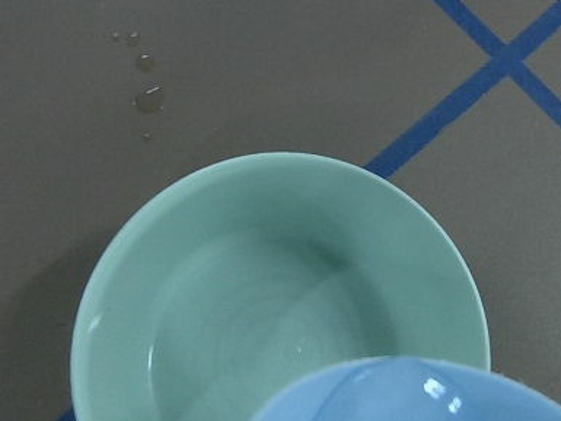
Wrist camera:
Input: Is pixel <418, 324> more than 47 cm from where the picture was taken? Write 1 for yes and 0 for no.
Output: 0
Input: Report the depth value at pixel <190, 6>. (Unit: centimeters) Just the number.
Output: 27.6
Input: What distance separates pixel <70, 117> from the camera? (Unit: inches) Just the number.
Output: 10.1
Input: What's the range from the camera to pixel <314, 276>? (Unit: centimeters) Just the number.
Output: 24.0
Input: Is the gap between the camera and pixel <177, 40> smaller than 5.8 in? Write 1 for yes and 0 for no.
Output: 0
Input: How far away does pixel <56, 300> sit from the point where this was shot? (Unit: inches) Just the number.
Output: 9.3
